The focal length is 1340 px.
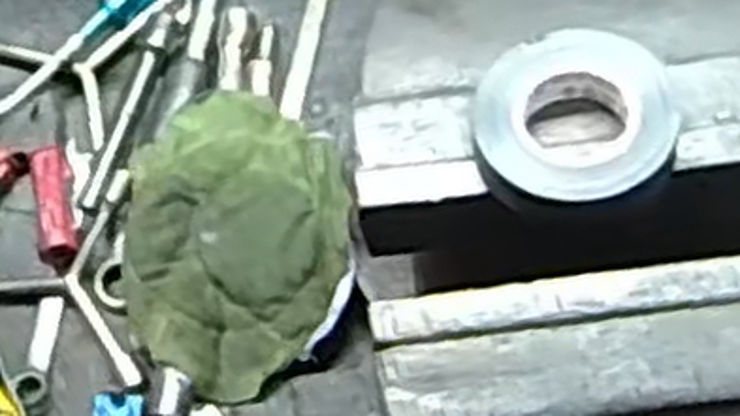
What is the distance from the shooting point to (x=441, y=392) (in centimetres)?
44.6

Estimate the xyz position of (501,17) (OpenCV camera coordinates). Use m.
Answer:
(0.051, -0.073, 0.520)

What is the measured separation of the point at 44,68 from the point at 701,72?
448 mm

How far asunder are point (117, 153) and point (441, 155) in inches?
13.34

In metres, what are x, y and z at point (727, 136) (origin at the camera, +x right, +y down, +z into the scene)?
(0.126, -0.025, 0.471)

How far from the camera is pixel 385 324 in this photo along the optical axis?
0.455 m

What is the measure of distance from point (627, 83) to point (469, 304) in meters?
0.094

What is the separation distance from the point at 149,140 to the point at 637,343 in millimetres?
398

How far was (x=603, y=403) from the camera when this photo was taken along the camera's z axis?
441mm

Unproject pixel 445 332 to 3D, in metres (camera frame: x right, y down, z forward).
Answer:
(0.026, 0.042, 0.452)

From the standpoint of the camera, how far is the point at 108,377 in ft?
2.428

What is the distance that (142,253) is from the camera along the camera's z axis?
0.729 metres

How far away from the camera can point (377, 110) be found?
498 mm

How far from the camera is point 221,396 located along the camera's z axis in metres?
0.725

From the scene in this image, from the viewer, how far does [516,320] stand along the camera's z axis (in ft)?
1.482

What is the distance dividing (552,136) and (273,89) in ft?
1.103

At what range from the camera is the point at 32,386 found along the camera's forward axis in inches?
29.22

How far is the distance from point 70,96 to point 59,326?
139mm
